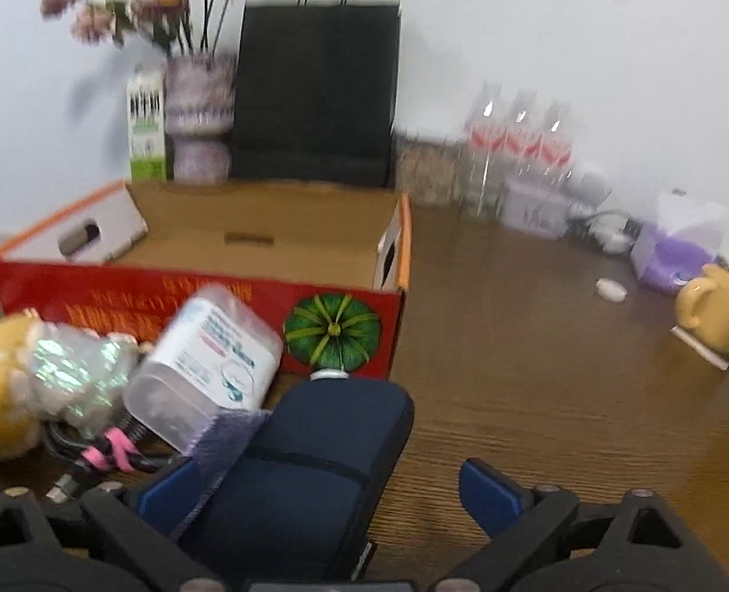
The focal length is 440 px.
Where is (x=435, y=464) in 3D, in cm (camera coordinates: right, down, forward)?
(4.1, 9.2, 22.7)

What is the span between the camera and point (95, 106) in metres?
0.767

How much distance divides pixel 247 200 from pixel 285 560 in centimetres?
39.3

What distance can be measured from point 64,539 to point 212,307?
0.567 feet

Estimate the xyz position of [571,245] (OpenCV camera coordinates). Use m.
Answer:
(0.324, -0.088, 0.627)

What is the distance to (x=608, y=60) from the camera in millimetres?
613

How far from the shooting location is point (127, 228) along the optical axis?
1.447ft

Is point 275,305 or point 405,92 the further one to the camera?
point 405,92

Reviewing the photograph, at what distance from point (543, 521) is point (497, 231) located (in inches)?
23.20

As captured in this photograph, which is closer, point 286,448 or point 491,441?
point 286,448

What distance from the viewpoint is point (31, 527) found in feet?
0.173

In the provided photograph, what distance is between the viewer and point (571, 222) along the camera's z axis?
0.664 metres

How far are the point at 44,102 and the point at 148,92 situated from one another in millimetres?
402

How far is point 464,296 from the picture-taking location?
414 millimetres

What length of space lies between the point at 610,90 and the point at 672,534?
2.677 ft

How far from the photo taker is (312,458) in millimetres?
173

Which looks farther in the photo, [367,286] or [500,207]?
[500,207]

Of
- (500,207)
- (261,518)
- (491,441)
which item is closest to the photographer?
(261,518)

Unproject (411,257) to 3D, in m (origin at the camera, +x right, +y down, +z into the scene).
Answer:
(0.053, -0.044, 0.488)

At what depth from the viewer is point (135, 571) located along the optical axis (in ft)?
0.172

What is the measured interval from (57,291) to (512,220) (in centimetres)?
60.7

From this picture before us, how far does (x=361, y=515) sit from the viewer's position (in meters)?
0.155

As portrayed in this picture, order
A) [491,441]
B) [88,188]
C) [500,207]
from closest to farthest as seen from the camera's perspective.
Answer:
[491,441], [500,207], [88,188]
